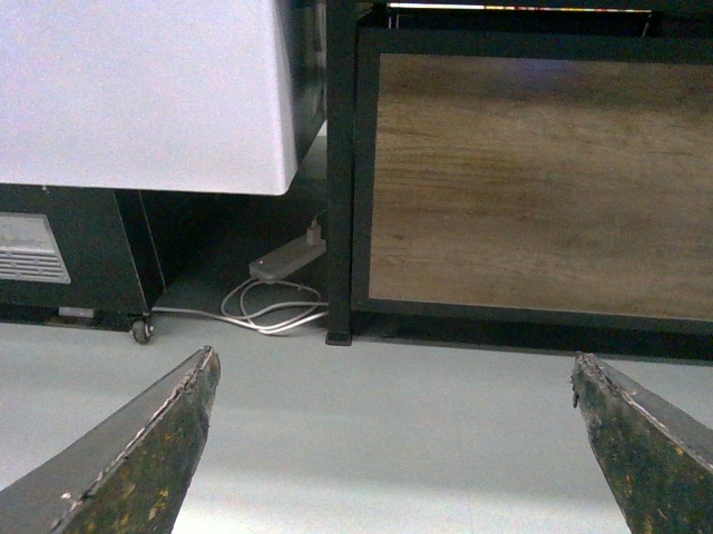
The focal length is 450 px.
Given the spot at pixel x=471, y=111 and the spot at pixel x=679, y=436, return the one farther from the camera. the spot at pixel x=471, y=111
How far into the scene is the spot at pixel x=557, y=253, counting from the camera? ~0.727 m
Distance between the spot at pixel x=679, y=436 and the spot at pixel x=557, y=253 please ~0.714 m
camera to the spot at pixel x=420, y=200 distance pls ~0.697 m
